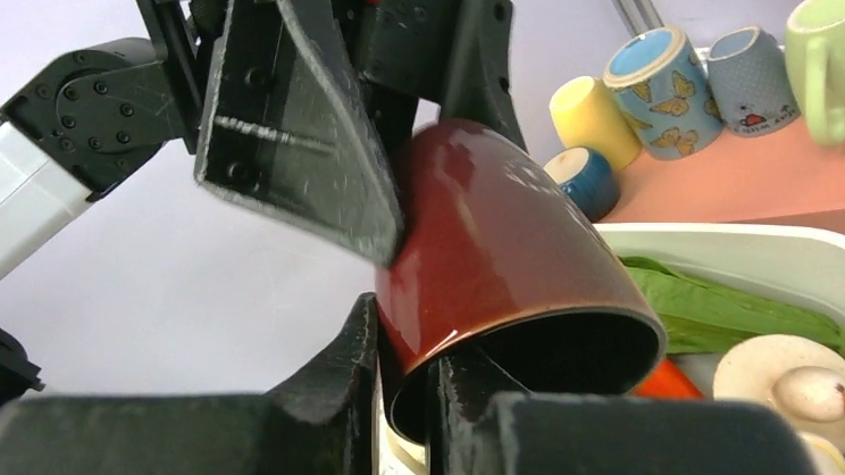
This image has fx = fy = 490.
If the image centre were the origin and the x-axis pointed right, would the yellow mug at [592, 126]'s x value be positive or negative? positive
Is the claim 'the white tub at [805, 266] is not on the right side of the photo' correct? no
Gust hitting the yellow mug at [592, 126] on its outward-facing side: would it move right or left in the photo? left
